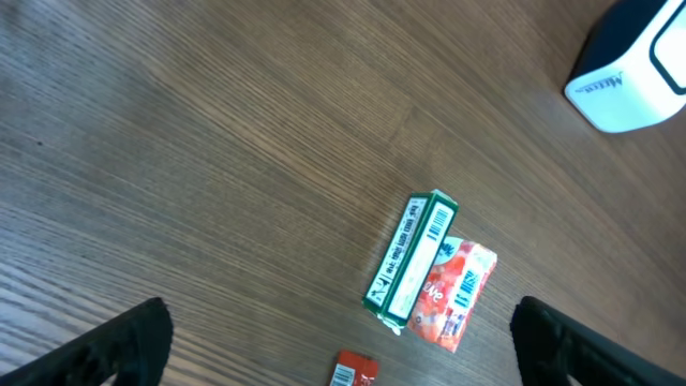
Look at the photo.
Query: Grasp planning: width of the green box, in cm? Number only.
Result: 3.5
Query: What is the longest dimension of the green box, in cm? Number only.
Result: 9.7
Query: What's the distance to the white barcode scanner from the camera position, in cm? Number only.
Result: 30.8
